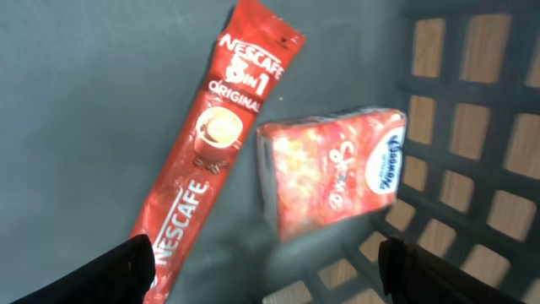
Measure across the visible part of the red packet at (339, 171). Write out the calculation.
Physical size ~ 7.4 cm
Endpoints: (262, 183), (400, 163)
Size in the image = sqrt((400 - 262)**2 + (183 - 163)**2) = 139 px
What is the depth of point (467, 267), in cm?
13.5
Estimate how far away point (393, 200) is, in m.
0.153
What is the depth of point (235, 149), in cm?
12.2
